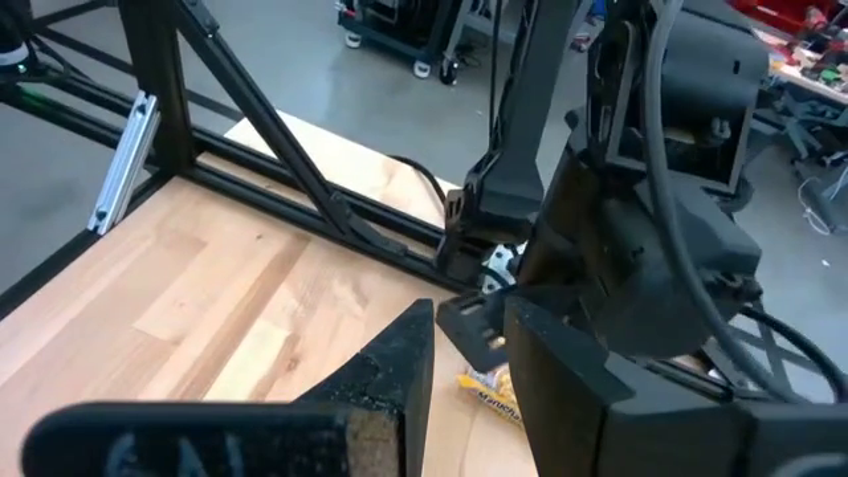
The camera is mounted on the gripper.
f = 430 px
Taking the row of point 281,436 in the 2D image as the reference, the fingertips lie above it.
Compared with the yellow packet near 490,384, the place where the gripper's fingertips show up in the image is higher.
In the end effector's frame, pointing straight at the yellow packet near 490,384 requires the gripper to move down.
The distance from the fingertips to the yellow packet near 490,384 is 337 millimetres.
